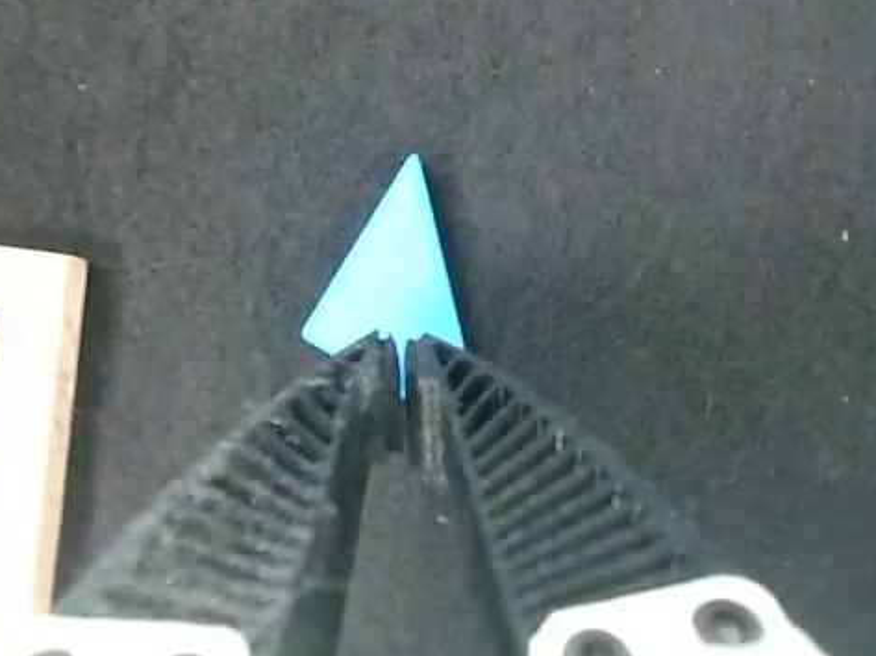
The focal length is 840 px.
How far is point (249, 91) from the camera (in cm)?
14.3
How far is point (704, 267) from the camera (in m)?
0.148
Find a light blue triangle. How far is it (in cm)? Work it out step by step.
Pixel: (389, 278)
Opposite edges: (354, 244), (457, 307)
Apparent span = √((457 − 354)² + (307 − 244)²) = 121 px
True span ≈ 2.0 cm
Depth = focal length × true span ÷ apparent span = 840 × 2.0 ÷ 121 = 13.9 cm
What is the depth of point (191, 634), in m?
0.075
